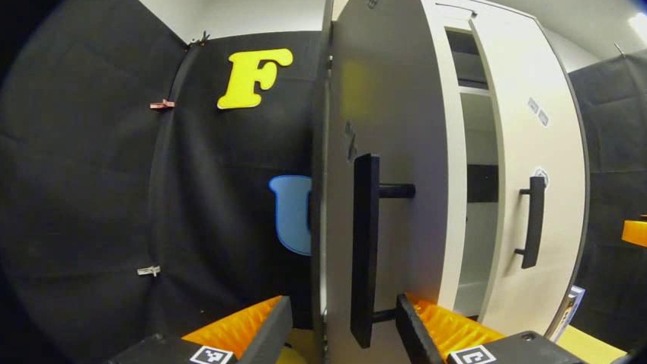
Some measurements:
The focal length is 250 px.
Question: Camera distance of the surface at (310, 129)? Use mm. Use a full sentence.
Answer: The surface at (310, 129) appears at a camera distance of 856 millimeters.

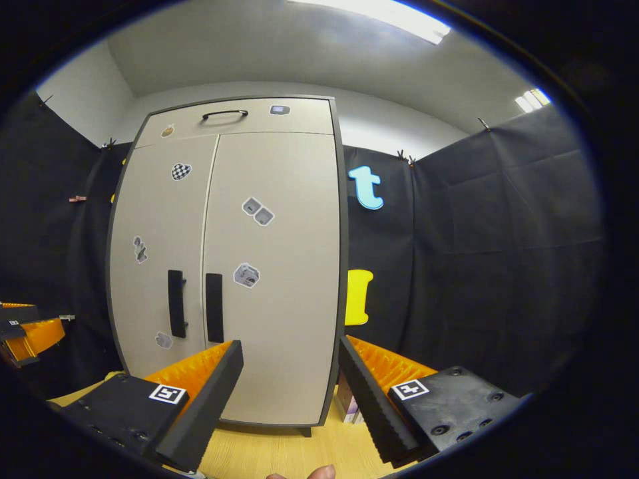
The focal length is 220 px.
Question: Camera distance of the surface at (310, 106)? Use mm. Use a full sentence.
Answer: The surface at (310, 106) appears at a camera distance of 444 millimeters.

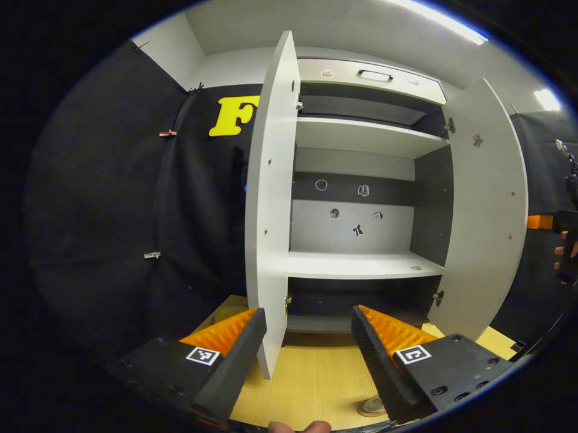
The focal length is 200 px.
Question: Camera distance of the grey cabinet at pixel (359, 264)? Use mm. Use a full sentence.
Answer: The grey cabinet at pixel (359, 264) appears at a camera distance of 529 millimeters.

